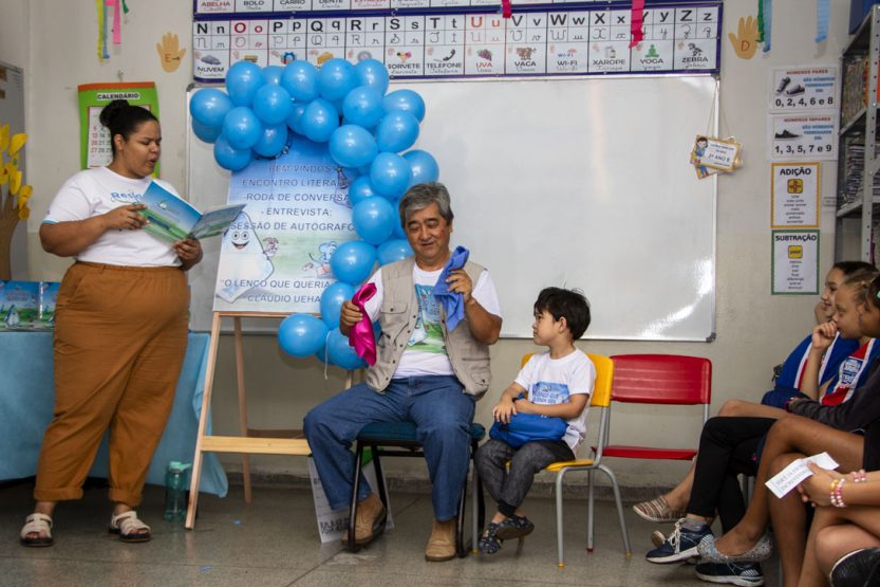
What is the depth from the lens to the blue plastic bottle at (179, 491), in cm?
392.6
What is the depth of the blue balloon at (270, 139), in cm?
401.6
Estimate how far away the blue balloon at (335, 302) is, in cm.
382.6
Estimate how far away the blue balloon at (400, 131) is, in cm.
381.2
